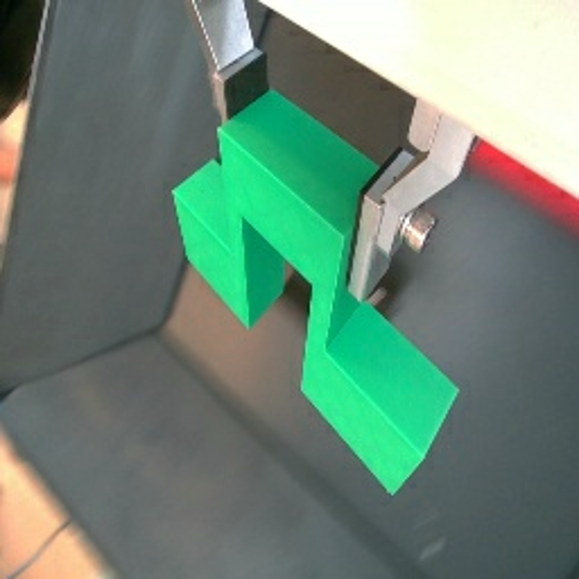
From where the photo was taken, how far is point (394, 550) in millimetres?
439

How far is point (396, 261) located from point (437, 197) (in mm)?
67

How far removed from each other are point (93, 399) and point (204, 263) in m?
0.368

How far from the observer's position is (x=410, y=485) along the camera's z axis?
0.425 meters

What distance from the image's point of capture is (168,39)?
40.3cm

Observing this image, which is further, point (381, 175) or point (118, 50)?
point (118, 50)

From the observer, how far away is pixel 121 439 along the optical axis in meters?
0.467

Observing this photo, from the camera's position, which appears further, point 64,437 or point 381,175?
point 64,437

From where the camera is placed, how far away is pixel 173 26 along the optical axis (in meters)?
0.399

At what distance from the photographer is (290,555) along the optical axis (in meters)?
0.427

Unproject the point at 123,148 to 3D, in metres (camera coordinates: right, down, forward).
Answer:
(-0.195, -0.129, 0.427)

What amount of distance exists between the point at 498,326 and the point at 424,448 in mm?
294

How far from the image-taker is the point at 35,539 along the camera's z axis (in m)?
0.737

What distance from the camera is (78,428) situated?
46.9cm

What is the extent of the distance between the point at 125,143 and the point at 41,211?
4.64 inches

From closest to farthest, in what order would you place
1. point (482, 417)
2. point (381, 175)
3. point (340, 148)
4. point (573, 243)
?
1. point (381, 175)
2. point (340, 148)
3. point (573, 243)
4. point (482, 417)

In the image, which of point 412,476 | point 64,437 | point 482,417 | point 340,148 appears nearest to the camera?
point 340,148

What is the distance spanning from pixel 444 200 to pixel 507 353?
0.141 metres

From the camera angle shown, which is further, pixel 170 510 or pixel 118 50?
pixel 170 510

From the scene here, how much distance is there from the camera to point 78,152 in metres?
0.413

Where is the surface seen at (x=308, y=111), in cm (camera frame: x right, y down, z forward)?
(3.1, -16.1, 42.6)

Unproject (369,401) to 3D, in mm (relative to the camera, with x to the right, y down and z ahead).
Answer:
(37, 36, 150)
